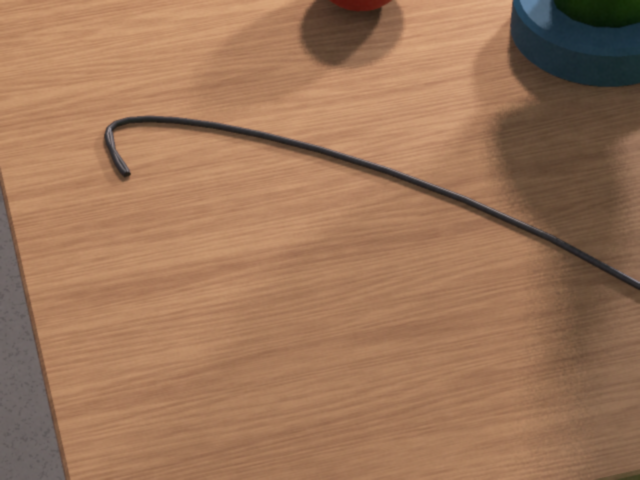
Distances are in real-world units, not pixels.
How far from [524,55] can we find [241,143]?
0.224 meters

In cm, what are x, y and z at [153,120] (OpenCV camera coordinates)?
(-11.7, -8.4, 122.4)

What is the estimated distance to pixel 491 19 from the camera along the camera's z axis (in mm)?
1314

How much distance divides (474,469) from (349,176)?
26.2 centimetres

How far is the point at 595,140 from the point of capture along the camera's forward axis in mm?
1213

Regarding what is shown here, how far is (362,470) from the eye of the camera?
3.292ft

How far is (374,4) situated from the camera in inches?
51.03

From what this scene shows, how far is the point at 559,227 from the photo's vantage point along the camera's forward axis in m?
1.150

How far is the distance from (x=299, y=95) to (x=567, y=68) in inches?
7.57

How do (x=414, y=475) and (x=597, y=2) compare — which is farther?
(x=597, y=2)

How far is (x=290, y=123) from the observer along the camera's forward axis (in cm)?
122.7

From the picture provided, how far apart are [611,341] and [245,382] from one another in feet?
0.744

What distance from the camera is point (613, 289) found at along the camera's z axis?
1108 millimetres

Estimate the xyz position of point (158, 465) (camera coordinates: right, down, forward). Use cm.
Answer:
(-9.3, 13.0, 100.6)

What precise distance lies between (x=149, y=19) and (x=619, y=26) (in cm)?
34.9

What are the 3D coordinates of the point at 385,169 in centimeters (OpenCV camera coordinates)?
(4.4, -4.8, 118.5)

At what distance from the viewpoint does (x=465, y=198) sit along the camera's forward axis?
116.3cm

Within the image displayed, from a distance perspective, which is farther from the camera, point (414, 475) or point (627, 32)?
point (627, 32)

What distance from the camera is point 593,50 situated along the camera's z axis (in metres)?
1.232

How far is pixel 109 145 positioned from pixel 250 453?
288 mm
